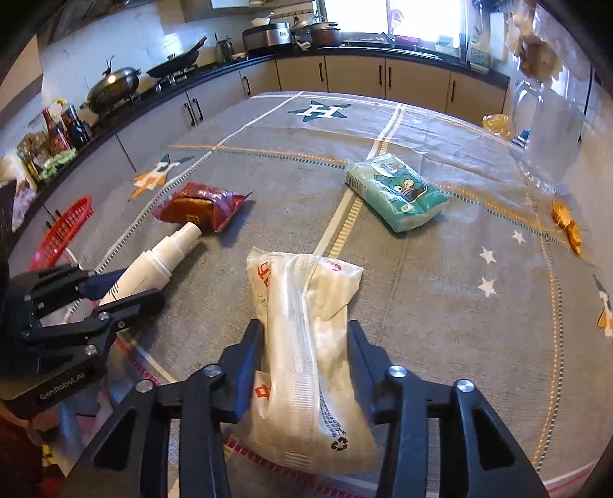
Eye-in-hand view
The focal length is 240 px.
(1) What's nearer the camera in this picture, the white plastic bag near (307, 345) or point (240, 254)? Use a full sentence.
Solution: Between point (240, 254) and the white plastic bag near (307, 345), the nearer to the camera turns out to be the white plastic bag near (307, 345).
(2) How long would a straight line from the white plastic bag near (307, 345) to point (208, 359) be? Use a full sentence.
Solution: distance from the white plastic bag near (307, 345) to point (208, 359) is roughly 2.7in
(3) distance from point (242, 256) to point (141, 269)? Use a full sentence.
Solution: The vector from point (242, 256) to point (141, 269) has a length of 2.9in.
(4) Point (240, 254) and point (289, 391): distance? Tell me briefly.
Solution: Straight-line distance, point (240, 254) to point (289, 391): 4.3in.
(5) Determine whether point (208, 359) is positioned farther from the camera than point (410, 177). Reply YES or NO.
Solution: NO.
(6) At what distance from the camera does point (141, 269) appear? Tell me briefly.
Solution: Looking through the camera, point (141, 269) is about 5.3in away.
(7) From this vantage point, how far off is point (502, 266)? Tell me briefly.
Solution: In camera coordinates, point (502, 266) has a depth of 5.3in.
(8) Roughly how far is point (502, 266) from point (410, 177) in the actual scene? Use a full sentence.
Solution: The segment joining point (502, 266) and point (410, 177) has a length of 4.2in.
